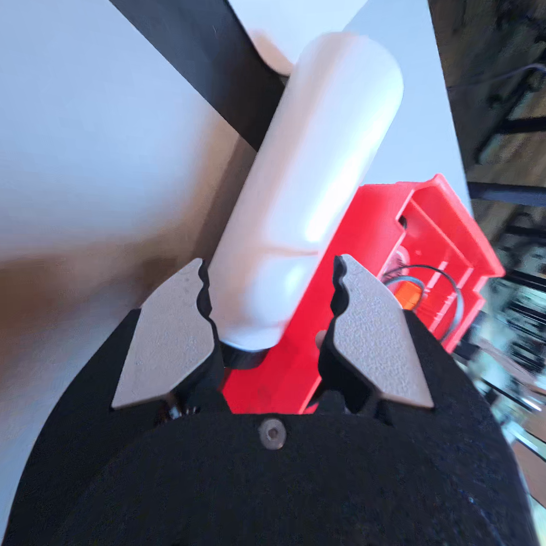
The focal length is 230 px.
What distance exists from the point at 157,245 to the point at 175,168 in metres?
0.055

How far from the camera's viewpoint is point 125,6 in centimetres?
11.5

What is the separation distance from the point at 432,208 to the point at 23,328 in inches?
11.12

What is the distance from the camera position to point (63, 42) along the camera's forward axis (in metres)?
0.110

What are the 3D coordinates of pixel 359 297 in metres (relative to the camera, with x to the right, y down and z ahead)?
(0.035, 0.010, 0.094)

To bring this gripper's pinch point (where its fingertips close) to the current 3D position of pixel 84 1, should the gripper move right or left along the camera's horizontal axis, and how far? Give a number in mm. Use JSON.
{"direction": "left", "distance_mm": 89}

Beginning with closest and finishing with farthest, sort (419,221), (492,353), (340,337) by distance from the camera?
(340,337) < (419,221) < (492,353)

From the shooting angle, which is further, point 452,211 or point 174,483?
point 452,211

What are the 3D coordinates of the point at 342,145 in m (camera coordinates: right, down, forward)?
(0.038, -0.070, 0.125)

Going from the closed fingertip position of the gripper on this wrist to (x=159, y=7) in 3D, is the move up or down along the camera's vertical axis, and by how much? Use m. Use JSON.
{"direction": "up", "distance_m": 0.132}

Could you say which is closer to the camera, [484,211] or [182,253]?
[182,253]

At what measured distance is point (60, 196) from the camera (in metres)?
0.130

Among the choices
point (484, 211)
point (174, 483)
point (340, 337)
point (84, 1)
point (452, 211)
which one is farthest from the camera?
point (484, 211)

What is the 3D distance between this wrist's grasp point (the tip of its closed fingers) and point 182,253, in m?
0.076

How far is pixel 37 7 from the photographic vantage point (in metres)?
0.103

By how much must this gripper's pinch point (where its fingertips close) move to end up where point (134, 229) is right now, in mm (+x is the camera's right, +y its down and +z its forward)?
(-93, -20, 10)

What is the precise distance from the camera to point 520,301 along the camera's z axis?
3.776 m

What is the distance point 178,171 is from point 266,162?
0.203ft

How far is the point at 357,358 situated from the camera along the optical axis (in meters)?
0.069

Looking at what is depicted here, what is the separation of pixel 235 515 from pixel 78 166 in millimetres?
170

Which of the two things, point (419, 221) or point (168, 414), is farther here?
point (419, 221)

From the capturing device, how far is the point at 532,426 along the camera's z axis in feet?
4.917

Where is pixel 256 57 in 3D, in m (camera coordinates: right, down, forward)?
(-0.011, -0.141, 0.150)

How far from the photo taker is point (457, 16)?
3.519 feet

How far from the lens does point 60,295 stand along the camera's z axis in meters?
0.147

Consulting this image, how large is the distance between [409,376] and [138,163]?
0.173m

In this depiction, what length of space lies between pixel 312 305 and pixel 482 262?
195 millimetres
